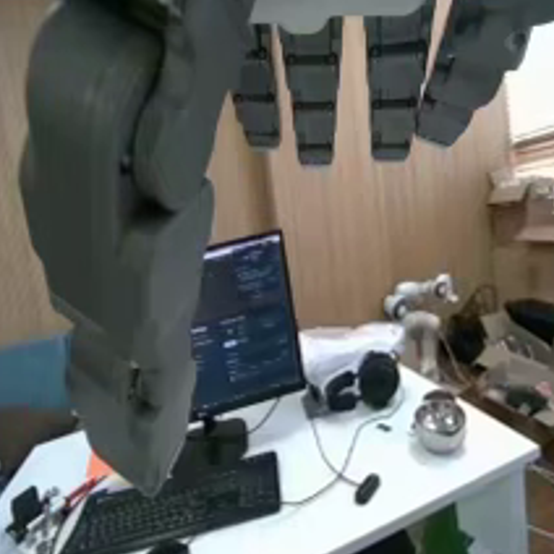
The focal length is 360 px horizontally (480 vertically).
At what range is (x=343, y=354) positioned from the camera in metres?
1.057

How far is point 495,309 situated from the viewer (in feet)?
10.678

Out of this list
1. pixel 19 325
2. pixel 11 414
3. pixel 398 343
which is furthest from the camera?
pixel 19 325

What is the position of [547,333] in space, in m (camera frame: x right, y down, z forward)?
(1.627, 0.255, 2.108)

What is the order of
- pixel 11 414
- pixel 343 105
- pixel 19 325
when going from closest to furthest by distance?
pixel 11 414 → pixel 19 325 → pixel 343 105

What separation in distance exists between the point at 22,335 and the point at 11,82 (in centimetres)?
117.8

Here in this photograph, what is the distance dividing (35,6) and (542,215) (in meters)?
3.767

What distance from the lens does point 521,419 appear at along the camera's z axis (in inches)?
75.50

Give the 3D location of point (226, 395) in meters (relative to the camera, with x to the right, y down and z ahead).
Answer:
(-0.130, 0.230, 0.920)

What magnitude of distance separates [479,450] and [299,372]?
0.430m

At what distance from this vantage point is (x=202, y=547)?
66.7 centimetres

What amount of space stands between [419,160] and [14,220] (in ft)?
9.644

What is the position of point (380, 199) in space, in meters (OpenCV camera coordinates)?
(0.797, -0.449, 2.750)

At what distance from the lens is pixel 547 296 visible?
109.65 inches

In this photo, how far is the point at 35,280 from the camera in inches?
89.68

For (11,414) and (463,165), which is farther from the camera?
(463,165)

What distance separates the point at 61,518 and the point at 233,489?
0.402 m

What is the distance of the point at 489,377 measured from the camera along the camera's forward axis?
2010 millimetres

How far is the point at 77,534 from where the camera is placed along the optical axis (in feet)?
2.414

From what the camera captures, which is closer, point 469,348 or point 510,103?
point 469,348

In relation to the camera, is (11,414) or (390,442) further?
(11,414)

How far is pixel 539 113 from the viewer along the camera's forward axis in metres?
2.933

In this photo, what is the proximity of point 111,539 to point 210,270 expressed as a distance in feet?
1.594
